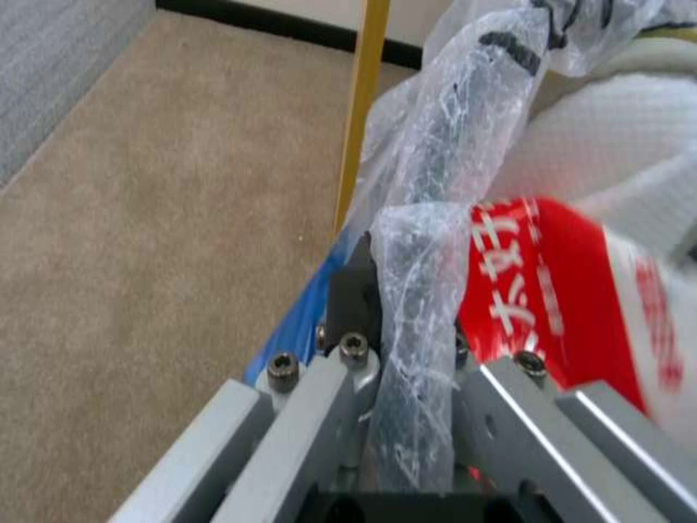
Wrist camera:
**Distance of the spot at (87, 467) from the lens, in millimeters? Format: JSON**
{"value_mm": 388}

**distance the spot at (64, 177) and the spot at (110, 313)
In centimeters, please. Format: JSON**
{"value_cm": 25.5}

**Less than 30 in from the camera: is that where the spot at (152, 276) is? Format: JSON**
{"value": true}

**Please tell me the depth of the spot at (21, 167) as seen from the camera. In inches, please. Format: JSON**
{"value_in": 23.7}

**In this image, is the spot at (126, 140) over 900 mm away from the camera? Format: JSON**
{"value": false}

